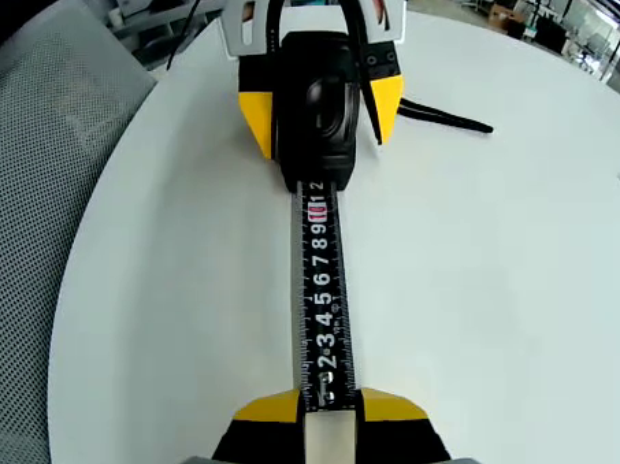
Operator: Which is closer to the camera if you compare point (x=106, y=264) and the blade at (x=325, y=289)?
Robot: blade at (x=325, y=289)
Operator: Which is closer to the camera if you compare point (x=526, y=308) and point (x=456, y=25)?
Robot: point (x=526, y=308)
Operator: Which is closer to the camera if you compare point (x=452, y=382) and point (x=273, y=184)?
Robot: point (x=452, y=382)
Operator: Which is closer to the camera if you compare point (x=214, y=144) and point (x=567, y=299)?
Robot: point (x=567, y=299)
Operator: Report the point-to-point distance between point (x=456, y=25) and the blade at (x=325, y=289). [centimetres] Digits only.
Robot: 58.3
